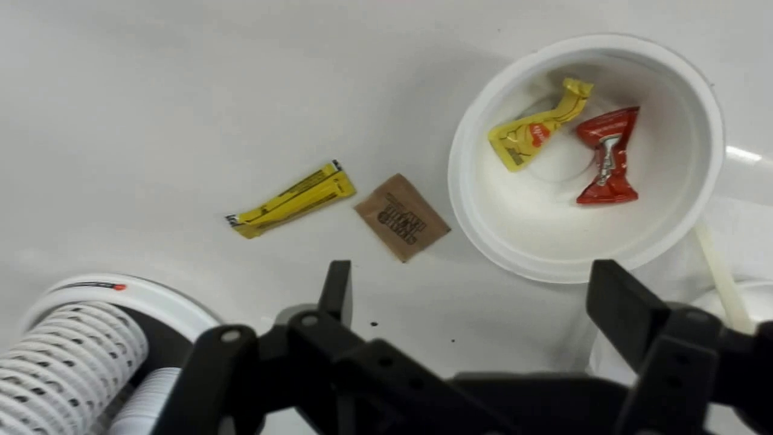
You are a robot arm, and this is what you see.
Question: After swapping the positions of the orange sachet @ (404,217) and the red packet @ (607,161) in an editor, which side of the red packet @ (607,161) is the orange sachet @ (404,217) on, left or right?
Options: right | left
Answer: right

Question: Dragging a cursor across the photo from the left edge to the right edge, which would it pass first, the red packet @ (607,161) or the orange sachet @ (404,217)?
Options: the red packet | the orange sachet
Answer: the orange sachet

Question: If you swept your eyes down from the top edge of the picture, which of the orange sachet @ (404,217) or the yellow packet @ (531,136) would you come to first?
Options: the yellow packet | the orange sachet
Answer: the yellow packet

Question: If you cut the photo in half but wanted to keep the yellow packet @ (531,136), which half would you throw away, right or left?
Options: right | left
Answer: left

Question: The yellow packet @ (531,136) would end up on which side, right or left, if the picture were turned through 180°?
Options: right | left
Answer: left

